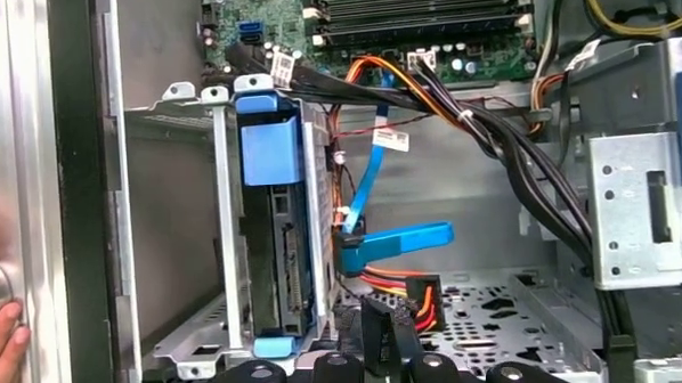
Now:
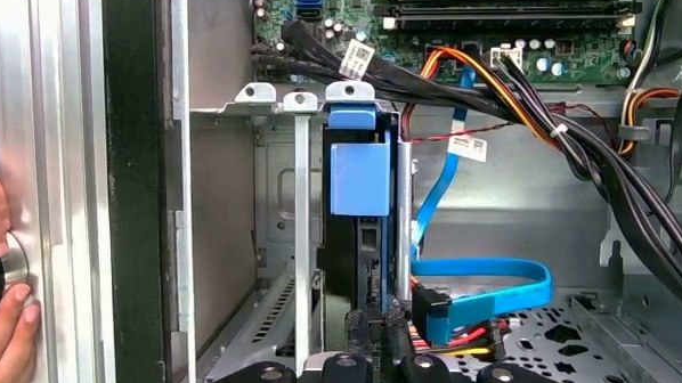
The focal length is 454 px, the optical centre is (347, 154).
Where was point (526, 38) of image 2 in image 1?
[440, 43]
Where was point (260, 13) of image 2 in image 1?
[208, 42]
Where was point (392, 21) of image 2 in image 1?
[320, 37]
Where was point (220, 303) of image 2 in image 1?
[178, 295]
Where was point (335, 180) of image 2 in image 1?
[247, 157]
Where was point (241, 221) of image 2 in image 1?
[200, 227]
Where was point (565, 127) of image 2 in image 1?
[470, 112]
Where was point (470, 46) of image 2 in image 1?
[389, 53]
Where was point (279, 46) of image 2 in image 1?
[227, 69]
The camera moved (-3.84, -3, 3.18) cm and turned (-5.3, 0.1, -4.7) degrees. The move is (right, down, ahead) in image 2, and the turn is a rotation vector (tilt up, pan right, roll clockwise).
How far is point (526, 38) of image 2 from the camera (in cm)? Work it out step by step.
Same point in image 1: (440, 43)
Lens distortion: small
Without the rotation = (440, 43) rotated by (5.3, -0.1, 4.7) degrees = (452, 6)
Disparity in x = 452 - 526 = -74 px
Pixels from centre = 452 - 347 = 105 px
Depth = (focal length * move right - pixels from centre * move ahead) / disparity = (454 * (-3.84) - 105 * 3.18) / (-74) = (-1743.36 - 333.9) / (-74) = -2077.26 / (-74) = 28.1 cm
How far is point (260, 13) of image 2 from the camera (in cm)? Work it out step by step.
Same point in image 1: (208, 42)
Lens distortion: small
Without the rotation = (208, 42) rotated by (5.3, -0.1, 4.7) degrees = (215, -15)
Disparity in x = 215 - 260 = -45 px
Pixels from centre = 215 - 347 = -132 px
Depth = (focal length * move right - pixels from centre * move ahead) / disparity = (454 * (-3.84) - (-132) * 3.18) / (-45) = (-1743.36 - (-419.76)) / (-45) = -1323.6 / (-45) = 29.4 cm
